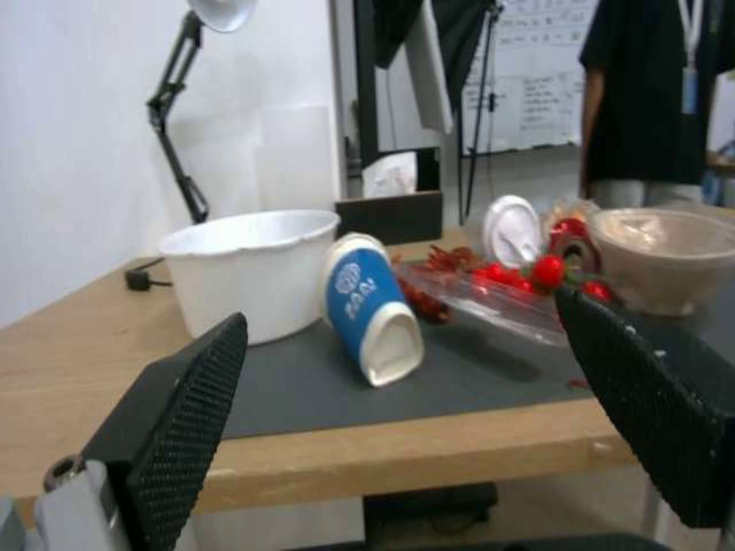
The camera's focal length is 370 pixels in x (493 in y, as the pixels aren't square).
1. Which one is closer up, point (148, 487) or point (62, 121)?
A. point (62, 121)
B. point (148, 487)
B
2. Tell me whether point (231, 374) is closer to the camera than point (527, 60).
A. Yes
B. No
A
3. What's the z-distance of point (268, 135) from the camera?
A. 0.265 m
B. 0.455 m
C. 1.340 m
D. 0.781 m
D
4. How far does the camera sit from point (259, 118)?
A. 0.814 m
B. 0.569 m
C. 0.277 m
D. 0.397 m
A
